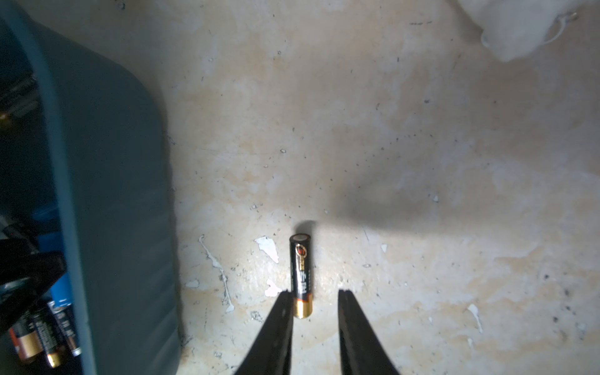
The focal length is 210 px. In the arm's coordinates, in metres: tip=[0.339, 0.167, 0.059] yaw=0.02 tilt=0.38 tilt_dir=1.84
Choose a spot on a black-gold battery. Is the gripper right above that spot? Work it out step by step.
Black-gold battery: at (301, 269)
Where the gripper would land: (319, 258)
Gap right in the picture ≈ -0.011 m
Gap up in the picture ≈ -0.002 m
Picture right, in the arm's axes = (cos(yaw), sin(yaw)) = (cos(0.02), sin(0.02)) = (1.000, 0.020)
Picture up, in the arm's axes = (-sin(yaw), cos(yaw)) = (-0.020, 1.000)
Move = gap right × picture right + gap up × picture up = -0.011 × (1.000, 0.020) + (-0.002) × (-0.020, 1.000) = (-0.011, -0.002) m
New position = tip + move = (0.339, 0.167) + (-0.011, -0.002) = (0.328, 0.165) m
Distance to move = √((-0.011)² + (-0.002)²) = 0.011 m
Lined up (within 0.02 m)? 0.011 < 0.02, so yes
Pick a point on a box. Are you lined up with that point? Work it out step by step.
Box: at (113, 195)
Where the gripper would land: (319, 258)
Gap right in the picture ≈ -0.091 m
Gap up in the picture ≈ 0.046 m
Picture right, in the arm's axes = (cos(yaw), sin(yaw)) = (cos(0.02), sin(0.02)) = (1.000, 0.020)
Picture up, in the arm's axes = (-sin(yaw), cos(yaw)) = (-0.020, 1.000)
Move = gap right × picture right + gap up × picture up = -0.091 × (1.000, 0.020) + 0.046 × (-0.020, 1.000) = (-0.092, 0.044) m
New position = tip + move = (0.339, 0.167) + (-0.092, 0.044) = (0.247, 0.211) m
Distance to move = √((-0.092)² + 0.044²) = 0.102 m
Lined up (within 0.02 m)? 0.102 ≥ 0.02, so no
